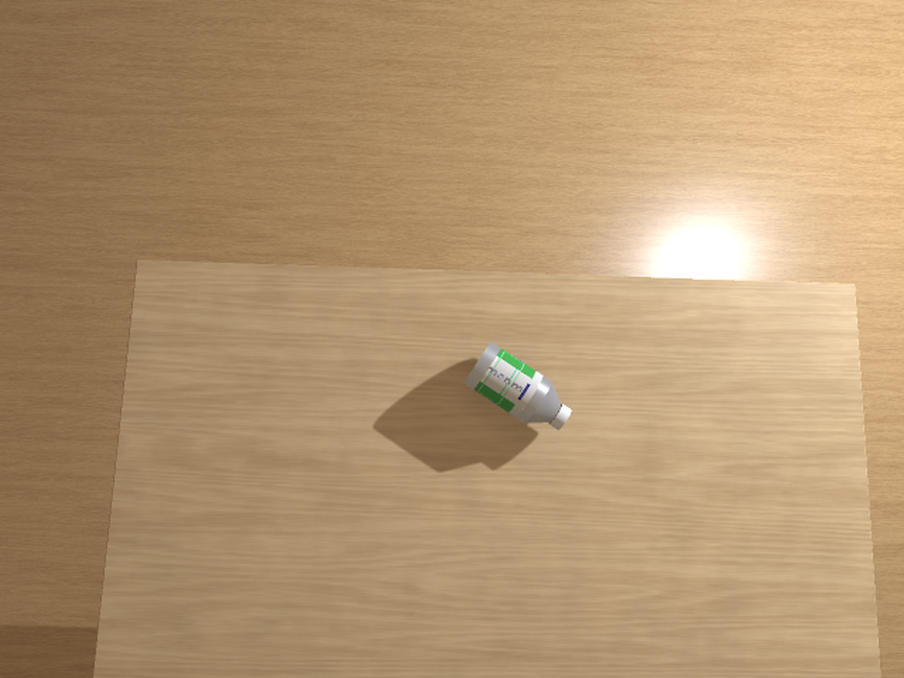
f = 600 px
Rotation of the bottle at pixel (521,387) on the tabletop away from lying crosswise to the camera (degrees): 34 degrees
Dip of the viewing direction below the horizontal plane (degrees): 82 degrees
